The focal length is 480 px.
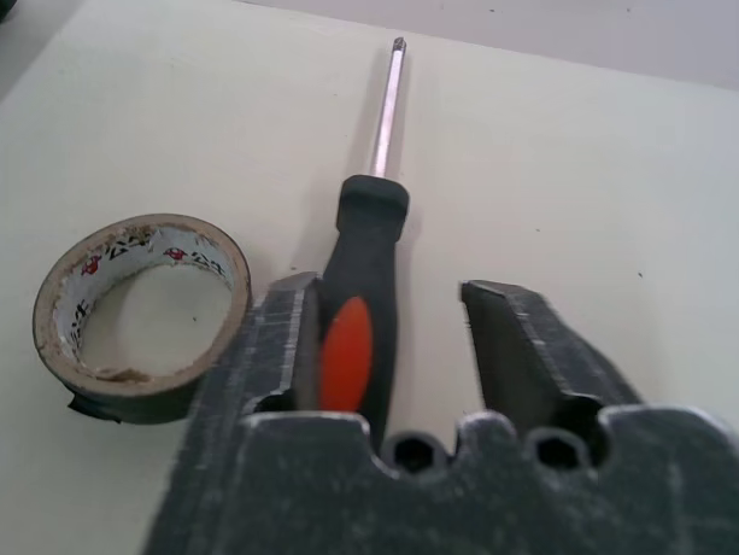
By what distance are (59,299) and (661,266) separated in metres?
0.176

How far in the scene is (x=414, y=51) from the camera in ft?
0.687

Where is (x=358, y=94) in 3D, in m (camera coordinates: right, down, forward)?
(-0.004, -0.071, 0.187)

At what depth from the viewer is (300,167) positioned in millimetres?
161

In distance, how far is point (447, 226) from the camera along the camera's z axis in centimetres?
15.4

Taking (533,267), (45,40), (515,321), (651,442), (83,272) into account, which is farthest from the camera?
(45,40)

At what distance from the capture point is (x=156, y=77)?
179 millimetres

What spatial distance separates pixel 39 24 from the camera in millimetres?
186

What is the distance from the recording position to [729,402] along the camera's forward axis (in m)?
0.134

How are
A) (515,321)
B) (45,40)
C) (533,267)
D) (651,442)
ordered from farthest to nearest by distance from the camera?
(45,40)
(533,267)
(515,321)
(651,442)

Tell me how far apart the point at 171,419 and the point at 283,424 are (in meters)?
0.062

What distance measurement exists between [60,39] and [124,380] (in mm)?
154

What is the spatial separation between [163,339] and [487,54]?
18.3cm

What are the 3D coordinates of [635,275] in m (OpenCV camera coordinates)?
(0.085, -0.001, 0.154)

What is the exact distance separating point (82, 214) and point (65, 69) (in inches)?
2.93

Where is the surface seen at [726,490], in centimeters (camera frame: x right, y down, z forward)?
(3.9, 2.4, 5.3)

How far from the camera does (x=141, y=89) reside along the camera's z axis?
0.569 ft

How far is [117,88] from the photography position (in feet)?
0.565

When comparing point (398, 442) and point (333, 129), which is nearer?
point (398, 442)

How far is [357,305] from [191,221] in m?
0.049

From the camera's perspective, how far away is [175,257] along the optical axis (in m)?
0.132

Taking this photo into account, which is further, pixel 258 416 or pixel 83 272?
pixel 83 272

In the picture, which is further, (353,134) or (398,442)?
(353,134)
